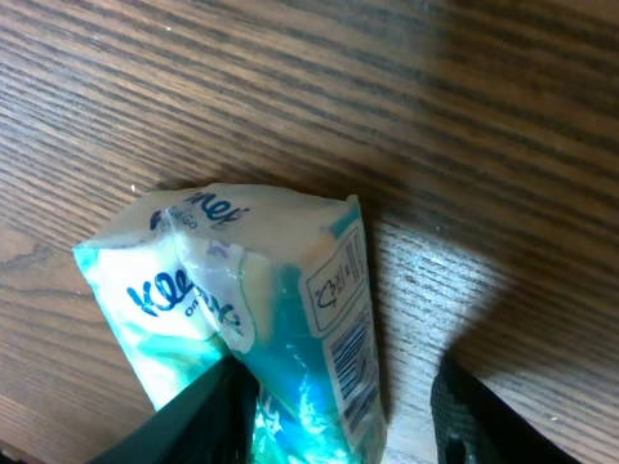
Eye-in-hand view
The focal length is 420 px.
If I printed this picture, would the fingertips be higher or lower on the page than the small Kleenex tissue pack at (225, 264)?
Lower.
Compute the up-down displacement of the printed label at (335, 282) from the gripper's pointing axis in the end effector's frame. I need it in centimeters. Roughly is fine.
Up: 3 centimeters.
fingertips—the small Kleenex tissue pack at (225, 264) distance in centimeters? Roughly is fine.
Approximately 4 centimeters.
